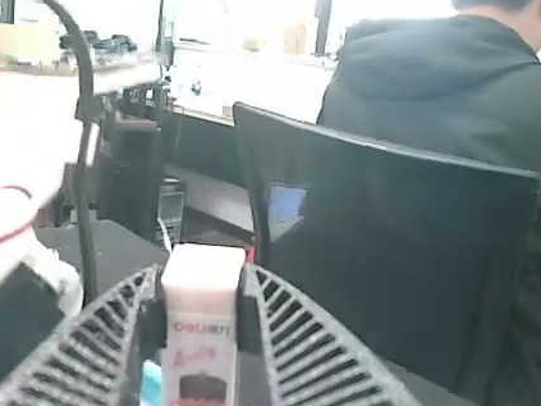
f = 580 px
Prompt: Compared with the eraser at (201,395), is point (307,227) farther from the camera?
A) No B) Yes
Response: B) Yes

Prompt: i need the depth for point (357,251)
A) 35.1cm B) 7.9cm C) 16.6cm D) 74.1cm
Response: D) 74.1cm

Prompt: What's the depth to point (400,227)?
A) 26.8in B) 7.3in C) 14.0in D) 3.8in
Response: A) 26.8in

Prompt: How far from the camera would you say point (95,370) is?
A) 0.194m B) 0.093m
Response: B) 0.093m

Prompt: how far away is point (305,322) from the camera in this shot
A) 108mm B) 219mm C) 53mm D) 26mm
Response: A) 108mm

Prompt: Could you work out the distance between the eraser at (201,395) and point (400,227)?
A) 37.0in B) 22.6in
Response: B) 22.6in

